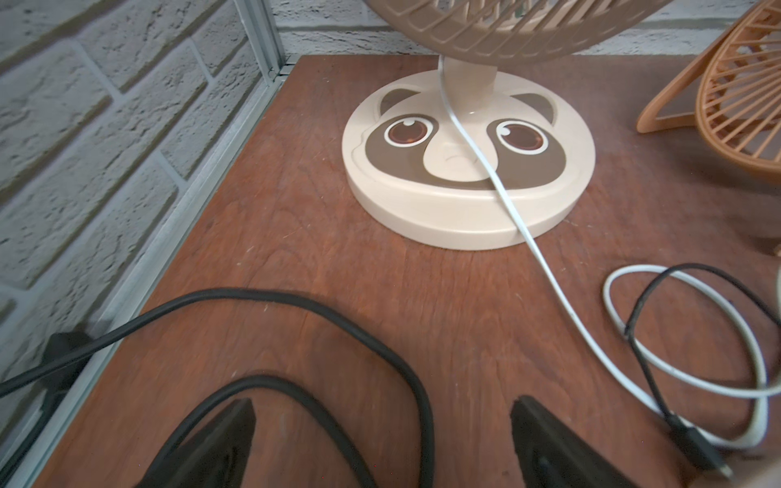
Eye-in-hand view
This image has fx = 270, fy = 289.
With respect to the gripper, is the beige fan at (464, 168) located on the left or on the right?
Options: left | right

right

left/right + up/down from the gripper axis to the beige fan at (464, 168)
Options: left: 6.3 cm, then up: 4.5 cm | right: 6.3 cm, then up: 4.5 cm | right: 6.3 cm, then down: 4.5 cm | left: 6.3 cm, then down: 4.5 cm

right: 6.3 cm, then up: 4.5 cm

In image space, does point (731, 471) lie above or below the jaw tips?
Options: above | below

below

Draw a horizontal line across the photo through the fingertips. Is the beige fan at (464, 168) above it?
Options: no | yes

yes

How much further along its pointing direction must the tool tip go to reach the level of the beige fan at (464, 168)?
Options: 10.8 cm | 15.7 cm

15.7 cm

